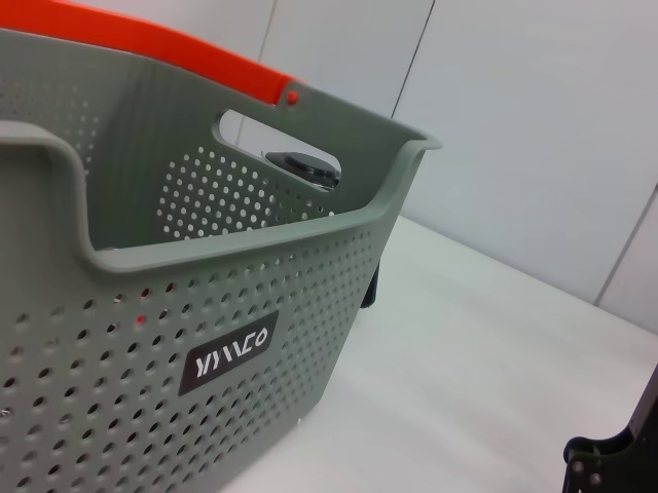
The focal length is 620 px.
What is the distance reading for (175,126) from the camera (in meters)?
0.476

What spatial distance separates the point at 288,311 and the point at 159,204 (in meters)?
0.241

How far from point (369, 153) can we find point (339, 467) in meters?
0.196

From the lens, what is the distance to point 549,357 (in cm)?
62.8

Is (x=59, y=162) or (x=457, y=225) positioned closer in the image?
(x=59, y=162)

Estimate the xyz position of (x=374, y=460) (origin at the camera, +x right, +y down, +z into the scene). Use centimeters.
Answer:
(3.2, 12.9, 38.7)

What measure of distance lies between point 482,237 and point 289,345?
66.7 centimetres

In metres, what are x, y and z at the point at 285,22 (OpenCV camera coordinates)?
(-0.061, -0.371, 1.022)

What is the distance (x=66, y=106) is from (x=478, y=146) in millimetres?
618

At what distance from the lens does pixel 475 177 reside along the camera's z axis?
2.991 ft

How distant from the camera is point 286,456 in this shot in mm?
364

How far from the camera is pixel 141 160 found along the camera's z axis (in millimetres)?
481

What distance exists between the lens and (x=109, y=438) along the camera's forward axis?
21.7cm

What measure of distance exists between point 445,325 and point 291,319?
0.359 meters

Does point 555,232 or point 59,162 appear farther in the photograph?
point 555,232

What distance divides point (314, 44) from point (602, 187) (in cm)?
48.5

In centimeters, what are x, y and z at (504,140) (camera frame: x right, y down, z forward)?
(25.4, -15.5, 88.1)

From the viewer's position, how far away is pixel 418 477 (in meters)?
0.387

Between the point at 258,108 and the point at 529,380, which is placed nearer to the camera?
the point at 258,108

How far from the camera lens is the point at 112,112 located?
18.14 inches

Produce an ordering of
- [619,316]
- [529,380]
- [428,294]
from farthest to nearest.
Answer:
[619,316], [428,294], [529,380]

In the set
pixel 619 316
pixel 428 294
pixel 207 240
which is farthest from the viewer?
pixel 619 316

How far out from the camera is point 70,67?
424 mm
